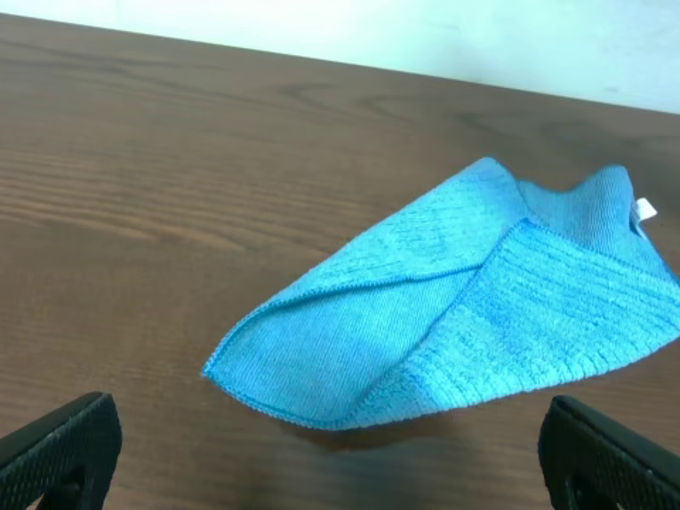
(1) Which would the camera see as farther away: the surface at (441,251) or the surface at (23,359)?
Solution: surface at (441,251)
(2) What distance is there between the surface at (51,143) and the surface at (649,170), in millimetres? Just the number.
Solution: 577
(3) Range to the surface at (537,132), in millimetres? Just the number.
Solution: 515
(4) Distance of the surface at (649,170) from the lens, in millimetres? Just the number.
Solution: 491
(5) Please tell me whether the surface at (177,442) or the surface at (51,143) is farther from the camera.
Solution: surface at (51,143)
(6) If you stretched a string from the surface at (537,132) straight to the surface at (177,442), how long would it be, in millimetres? Just the number.
Solution: 477
(7) What's the camera depth reading for the surface at (506,374), in millimetres? Just the number.
Solution: 259
